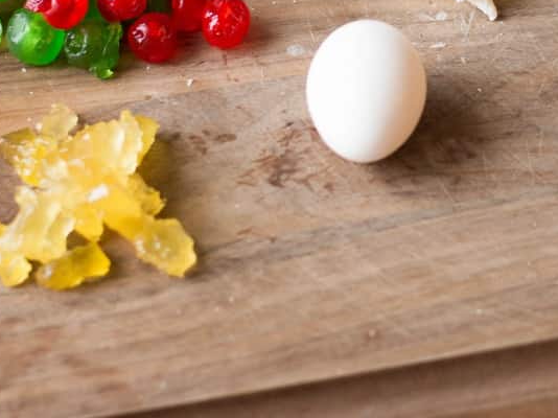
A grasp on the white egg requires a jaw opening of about 4.4 centimeters.
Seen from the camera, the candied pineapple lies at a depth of 73.6 centimeters.
